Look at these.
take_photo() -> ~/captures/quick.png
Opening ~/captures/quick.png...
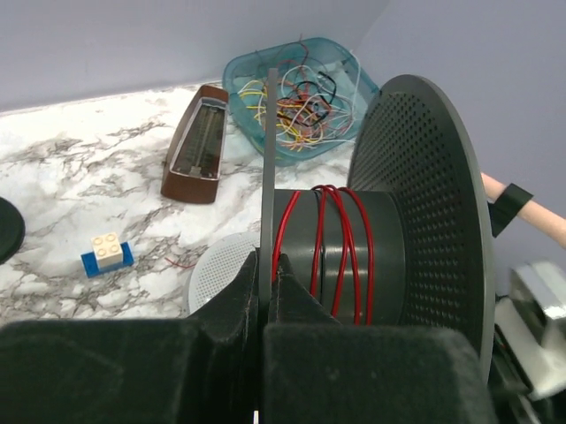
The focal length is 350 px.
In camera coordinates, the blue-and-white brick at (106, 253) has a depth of 0.445 meters.
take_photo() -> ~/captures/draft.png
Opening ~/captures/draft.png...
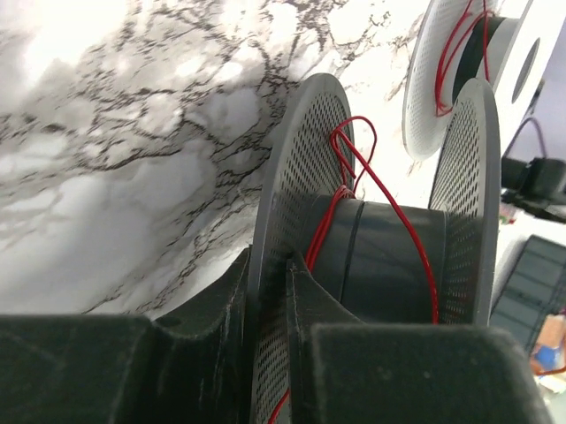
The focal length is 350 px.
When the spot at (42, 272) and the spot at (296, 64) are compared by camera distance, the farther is the spot at (296, 64).
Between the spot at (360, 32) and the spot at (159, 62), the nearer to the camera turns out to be the spot at (159, 62).
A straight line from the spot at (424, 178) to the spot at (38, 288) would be 0.397 meters long.
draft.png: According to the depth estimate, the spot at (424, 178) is 0.417 meters from the camera.
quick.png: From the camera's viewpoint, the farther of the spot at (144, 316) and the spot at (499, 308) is the spot at (144, 316).
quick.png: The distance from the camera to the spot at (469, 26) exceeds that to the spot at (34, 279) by 0.240 meters.
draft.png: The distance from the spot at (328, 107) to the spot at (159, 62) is 0.077 meters.
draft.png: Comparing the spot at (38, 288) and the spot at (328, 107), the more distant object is the spot at (328, 107).
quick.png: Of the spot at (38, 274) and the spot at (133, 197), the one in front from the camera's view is the spot at (38, 274).
